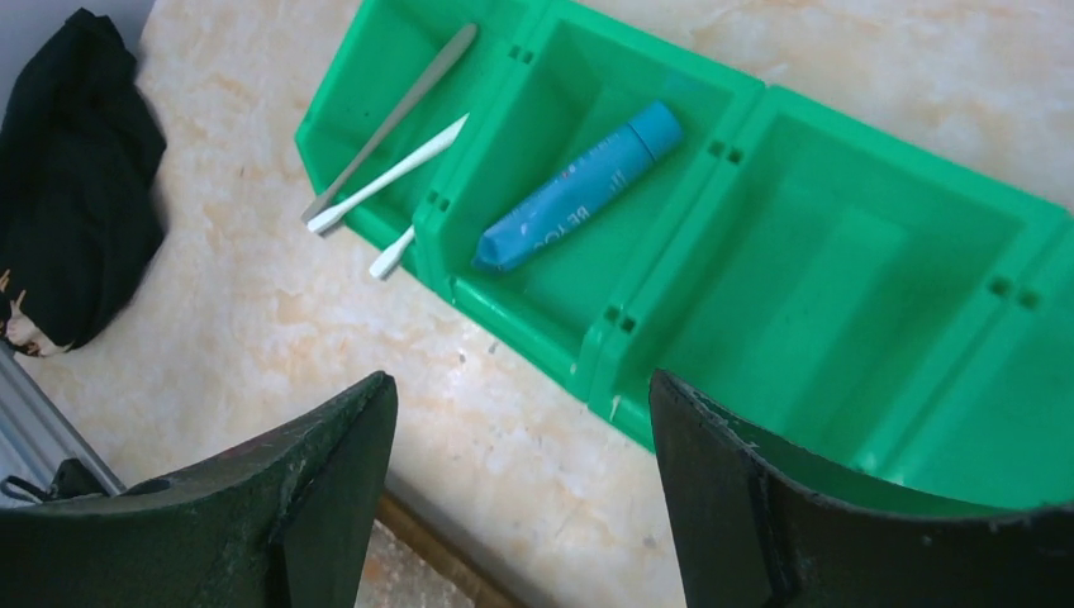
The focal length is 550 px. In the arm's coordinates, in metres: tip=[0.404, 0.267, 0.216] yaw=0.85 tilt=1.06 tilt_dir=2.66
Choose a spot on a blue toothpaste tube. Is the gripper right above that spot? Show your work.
Blue toothpaste tube: pixel (606, 170)
Where the gripper would land: (635, 385)
Error right in the picture ≈ -0.016 m
Error up in the picture ≈ 0.123 m
Picture right, in the arm's axes = (cos(yaw), sin(yaw)) = (cos(0.85), sin(0.85)) = (0.660, 0.751)
Picture up, in the arm's axes = (-sin(yaw), cos(yaw)) = (-0.751, 0.660)
Move = error right × picture right + error up × picture up = -0.016 × (0.660, 0.751) + 0.123 × (-0.751, 0.660) = (-0.103, 0.069) m
Target = tip + move = (0.404, 0.267) + (-0.103, 0.069) = (0.301, 0.336) m
Distance to move = √((-0.103)² + 0.069²) = 0.124 m
Lined up (within 0.02 m)? 0.124 ≥ 0.02, so no
